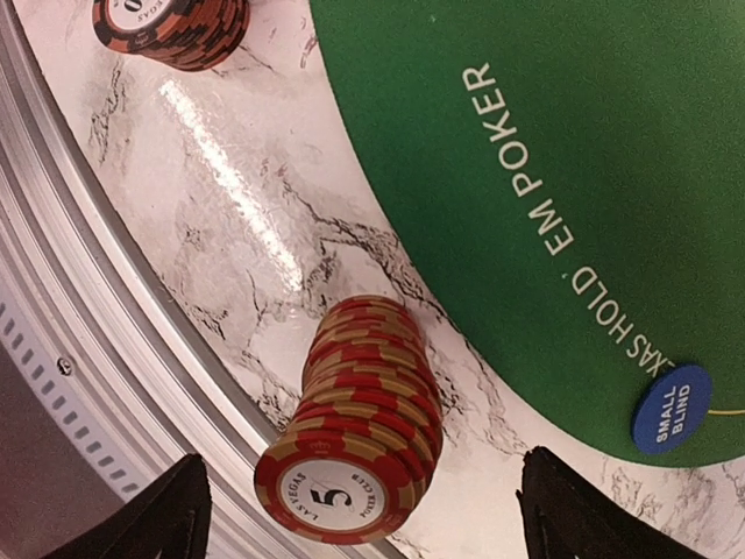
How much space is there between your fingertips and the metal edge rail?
0.121 m
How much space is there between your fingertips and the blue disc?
0.150 m
